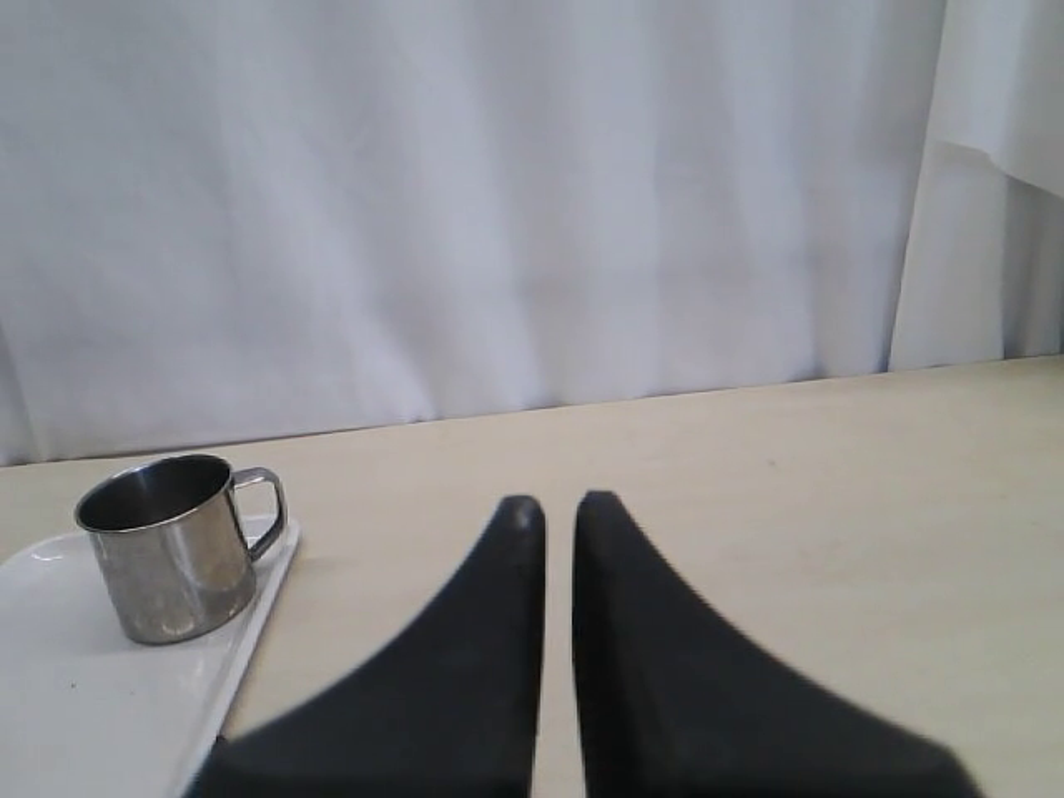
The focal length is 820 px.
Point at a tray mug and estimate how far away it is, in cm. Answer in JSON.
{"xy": [168, 559], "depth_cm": 44.6}
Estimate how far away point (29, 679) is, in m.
0.452
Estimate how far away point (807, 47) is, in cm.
61.1
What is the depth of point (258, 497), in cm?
61.3
